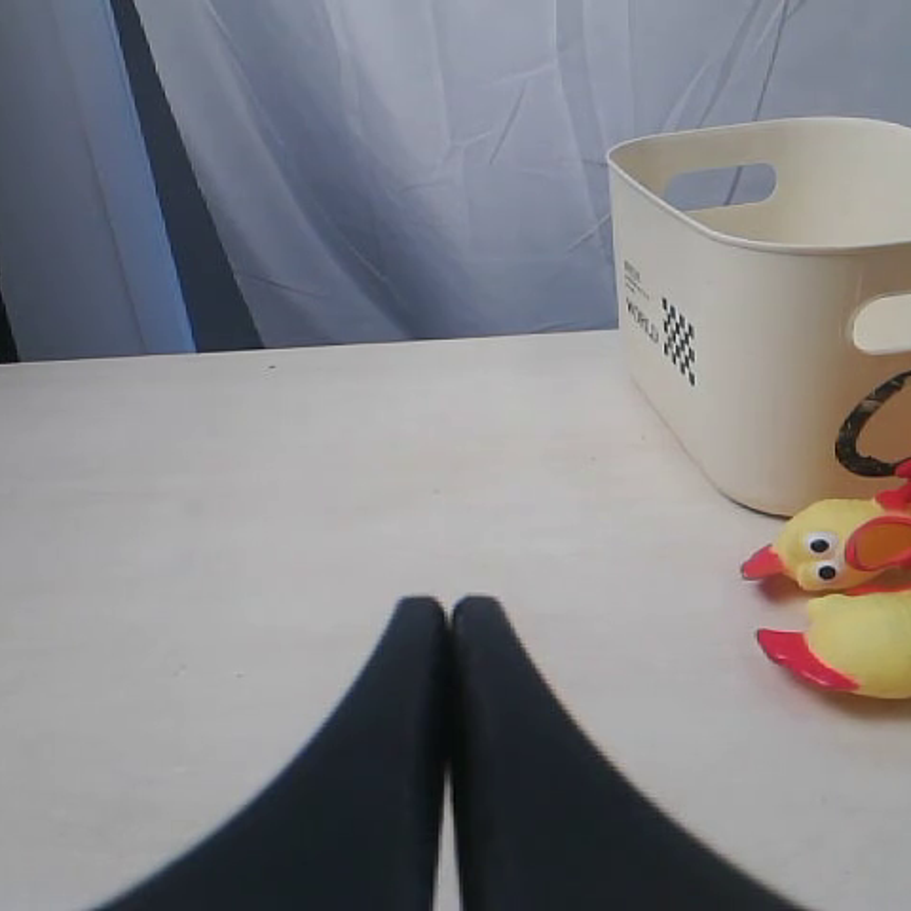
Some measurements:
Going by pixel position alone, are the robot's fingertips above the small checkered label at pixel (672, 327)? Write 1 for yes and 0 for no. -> 0.
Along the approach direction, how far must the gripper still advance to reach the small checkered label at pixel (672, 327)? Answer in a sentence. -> For the fingertips to be even with the small checkered label at pixel (672, 327), the arm must advance 36.6 centimetres.
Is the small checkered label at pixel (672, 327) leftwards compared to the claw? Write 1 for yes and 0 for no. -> 0
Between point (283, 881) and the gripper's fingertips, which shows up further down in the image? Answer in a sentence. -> Point (283, 881) is further down in the image.
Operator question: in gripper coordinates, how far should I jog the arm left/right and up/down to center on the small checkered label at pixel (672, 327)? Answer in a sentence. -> The sideways and vertical offset from the gripper's axis to the small checkered label at pixel (672, 327) is 11.7 centimetres right and 5.5 centimetres down.
